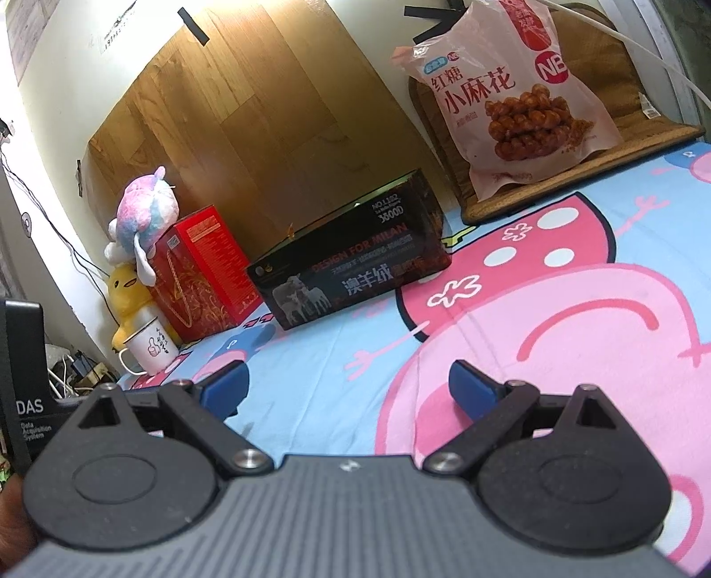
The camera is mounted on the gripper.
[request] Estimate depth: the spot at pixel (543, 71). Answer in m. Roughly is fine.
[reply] 0.24
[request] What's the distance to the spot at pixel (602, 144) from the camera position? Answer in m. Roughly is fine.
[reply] 0.25
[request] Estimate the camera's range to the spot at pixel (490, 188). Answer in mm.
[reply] 349
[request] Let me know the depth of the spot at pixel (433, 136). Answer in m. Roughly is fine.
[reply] 0.39
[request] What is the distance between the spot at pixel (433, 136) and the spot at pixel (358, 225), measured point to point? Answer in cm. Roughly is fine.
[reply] 21
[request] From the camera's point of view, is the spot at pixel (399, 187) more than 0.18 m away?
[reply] yep
